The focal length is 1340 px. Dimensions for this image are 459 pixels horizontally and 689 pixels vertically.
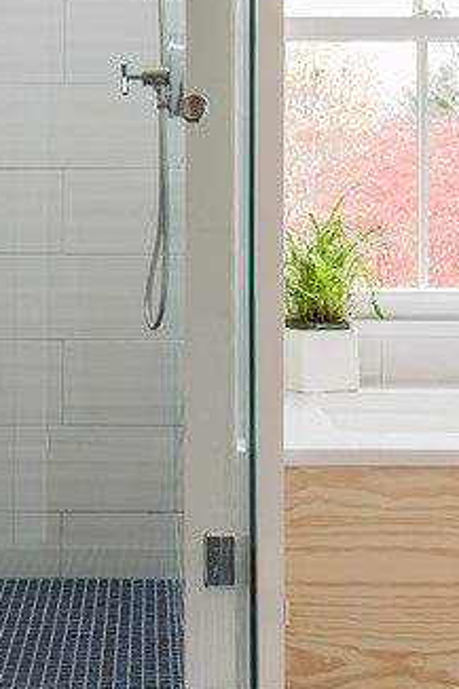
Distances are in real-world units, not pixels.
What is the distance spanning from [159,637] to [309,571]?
384 millimetres

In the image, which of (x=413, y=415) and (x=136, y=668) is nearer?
(x=136, y=668)

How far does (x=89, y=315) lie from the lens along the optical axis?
1.96 meters

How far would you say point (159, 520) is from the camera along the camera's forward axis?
2.04 meters

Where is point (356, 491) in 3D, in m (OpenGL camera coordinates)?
(0.21, -0.24, -2.32)

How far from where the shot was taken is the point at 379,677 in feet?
7.75

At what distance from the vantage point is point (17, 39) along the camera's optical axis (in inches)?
75.3

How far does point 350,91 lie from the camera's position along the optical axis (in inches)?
125

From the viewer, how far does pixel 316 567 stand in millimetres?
2331

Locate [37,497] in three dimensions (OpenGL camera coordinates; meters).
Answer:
(-0.28, -0.22, -1.98)

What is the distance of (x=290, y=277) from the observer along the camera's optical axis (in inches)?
117

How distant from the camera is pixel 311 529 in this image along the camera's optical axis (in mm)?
2326

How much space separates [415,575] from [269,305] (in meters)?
0.53

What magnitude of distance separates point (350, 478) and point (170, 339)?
477 millimetres

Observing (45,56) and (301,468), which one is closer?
(45,56)

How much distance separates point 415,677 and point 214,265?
0.82 m

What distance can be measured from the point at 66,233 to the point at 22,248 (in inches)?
2.7

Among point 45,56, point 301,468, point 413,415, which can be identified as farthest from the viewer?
point 413,415

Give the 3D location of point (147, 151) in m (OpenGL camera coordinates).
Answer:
(-0.12, 0.29, -1.98)

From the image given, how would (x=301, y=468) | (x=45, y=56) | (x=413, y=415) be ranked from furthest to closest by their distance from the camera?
(x=413, y=415), (x=301, y=468), (x=45, y=56)

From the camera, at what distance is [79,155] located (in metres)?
1.94

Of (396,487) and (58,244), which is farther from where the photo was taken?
(396,487)

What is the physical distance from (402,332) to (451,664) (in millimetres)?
949
